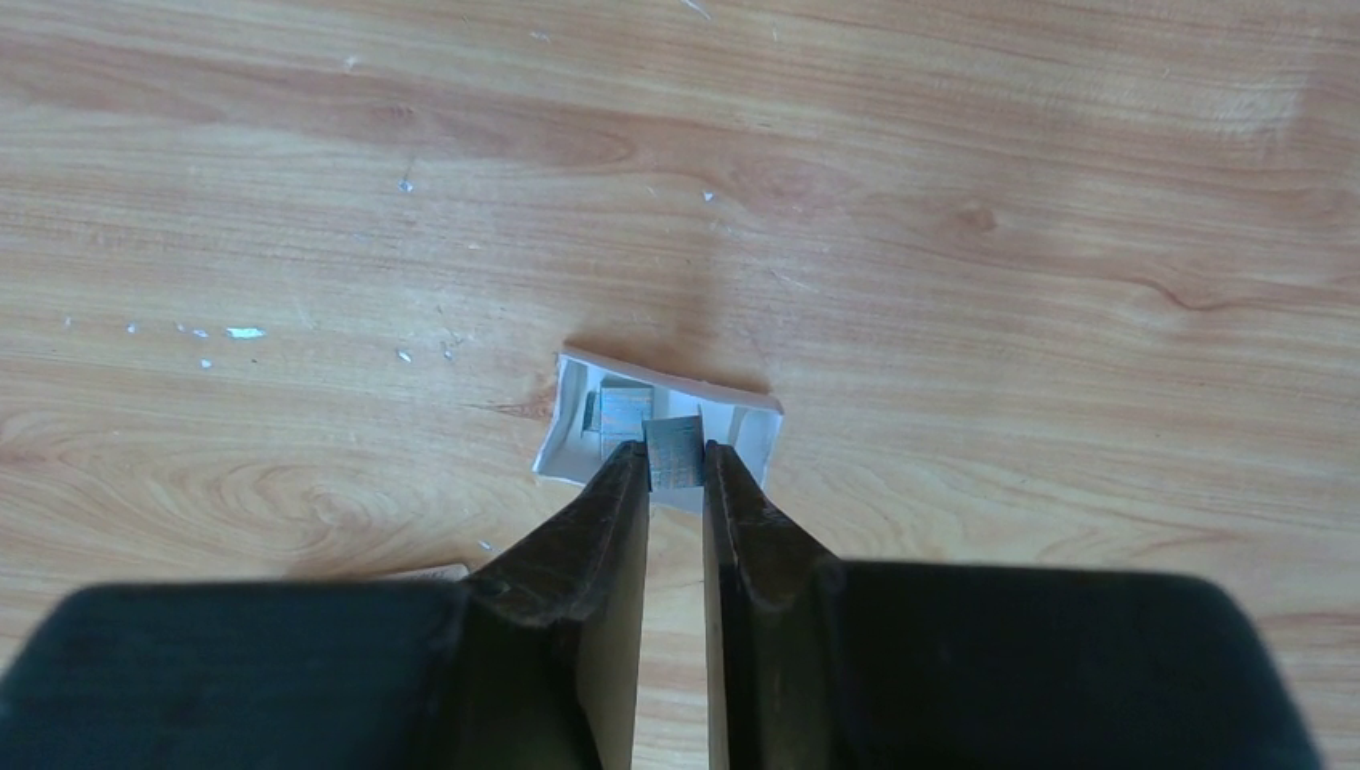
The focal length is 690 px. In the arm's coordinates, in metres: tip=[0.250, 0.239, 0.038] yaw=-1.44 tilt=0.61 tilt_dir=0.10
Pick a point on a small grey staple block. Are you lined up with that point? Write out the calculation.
Small grey staple block: at (672, 433)
Going straight down, the gripper lands at: (648, 433)
Error right in the image ≈ 0.005 m
Error up in the image ≈ 0.003 m
Image right, in the arm's axes = (cos(yaw), sin(yaw)) = (cos(-1.44), sin(-1.44)) = (0.130, -0.991)
Image up, in the arm's axes = (-sin(yaw), cos(yaw)) = (0.991, 0.130)
Move = error right × image right + error up × image up = 0.005 × (0.130, -0.991) + 0.003 × (0.991, 0.130) = (0.004, -0.005) m
Goal = tip + move = (0.250, 0.239) + (0.004, -0.005) = (0.254, 0.234) m
Length of the move = √(0.004² + (-0.005)²) = 0.006 m
Lined up (within 0.02 m)? 0.006 < 0.02, so yes
